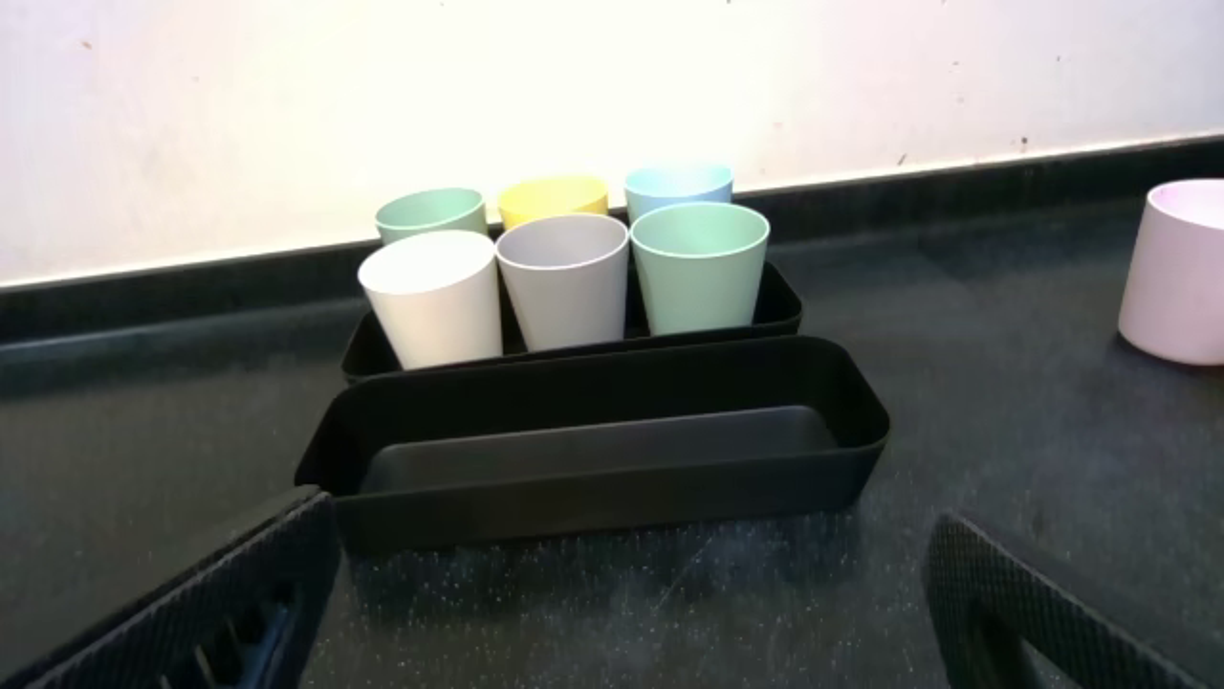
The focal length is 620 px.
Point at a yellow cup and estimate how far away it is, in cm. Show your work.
Position in the image: (546, 198)
Opposite edges: (499, 208), (607, 190)
Span in the image = √((607 − 499)² + (208 − 190)²) = 109 px
Real span ≈ 7.2 cm
Distance = focal length × real span / span in the image = 620 × 7.2 / 109 = 41.0 cm
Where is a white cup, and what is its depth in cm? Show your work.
Position in the image: (444, 259)
Opposite edges: (372, 307), (495, 289)
Span in the image = √((495 − 372)² + (307 − 289)²) = 124 px
Real span ≈ 6.6 cm
Distance = focal length × real span / span in the image = 620 × 6.6 / 124 = 33.0 cm
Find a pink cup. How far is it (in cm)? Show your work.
Position in the image: (1171, 322)
Opposite edges: (1171, 182), (1171, 358)
Span in the image = 358 − 182 = 176 px
Real span ≈ 9.6 cm
Distance = focal length × real span / span in the image = 620 × 9.6 / 176 = 33.8 cm
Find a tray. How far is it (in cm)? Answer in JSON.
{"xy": [729, 429], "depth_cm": 32.4}
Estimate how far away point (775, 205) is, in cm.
47.5
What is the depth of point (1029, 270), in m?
0.434
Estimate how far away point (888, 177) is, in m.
0.479
